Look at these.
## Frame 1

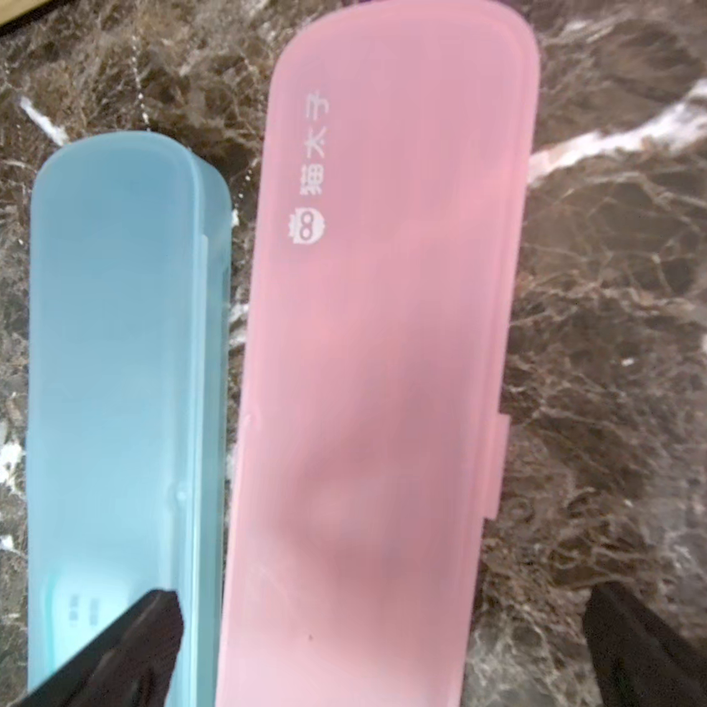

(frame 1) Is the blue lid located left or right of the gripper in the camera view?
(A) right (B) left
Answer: (B)
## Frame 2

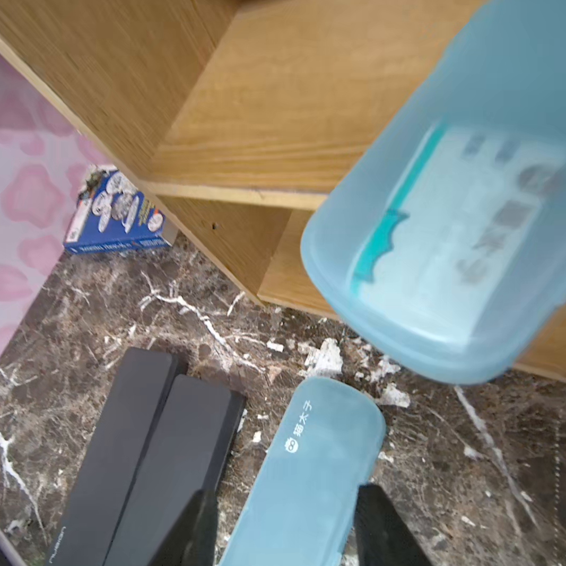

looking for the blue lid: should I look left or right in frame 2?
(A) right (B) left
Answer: (A)
